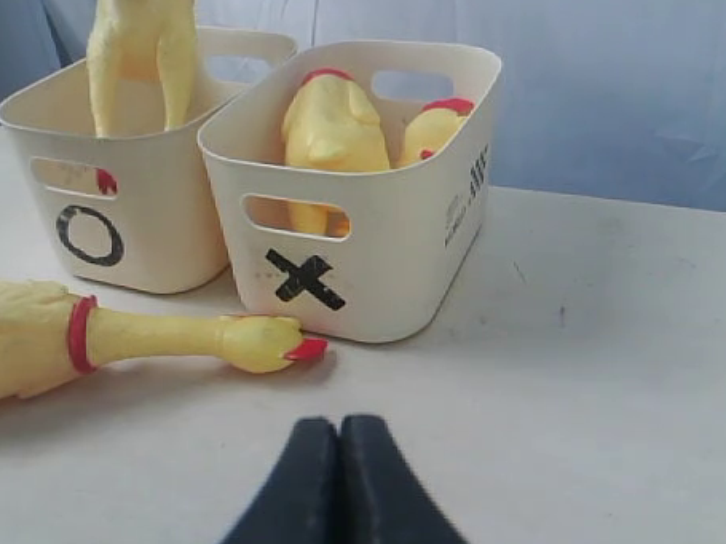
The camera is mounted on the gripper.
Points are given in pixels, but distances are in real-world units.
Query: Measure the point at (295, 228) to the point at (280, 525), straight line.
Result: ~476 mm
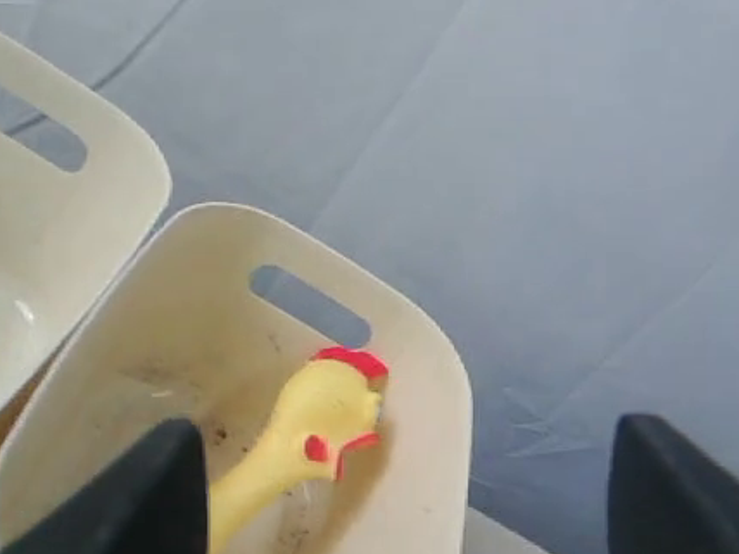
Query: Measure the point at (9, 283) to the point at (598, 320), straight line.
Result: ~401 mm
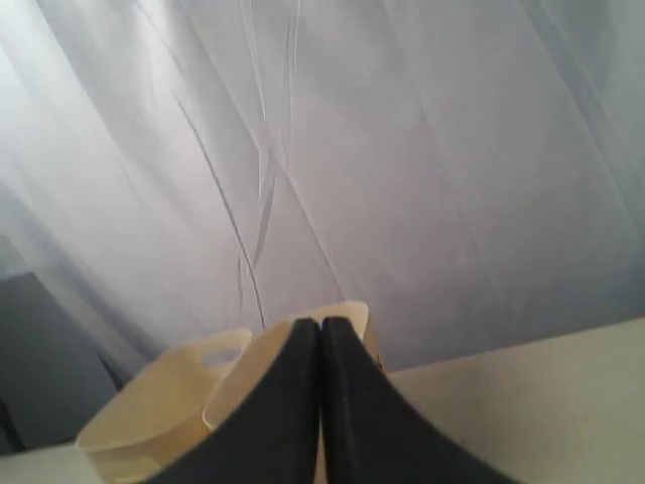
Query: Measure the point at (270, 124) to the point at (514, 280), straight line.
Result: ~464 mm
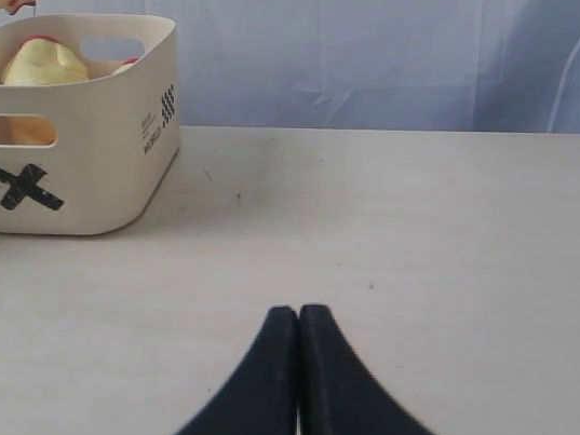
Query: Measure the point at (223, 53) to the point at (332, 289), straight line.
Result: ~471 mm
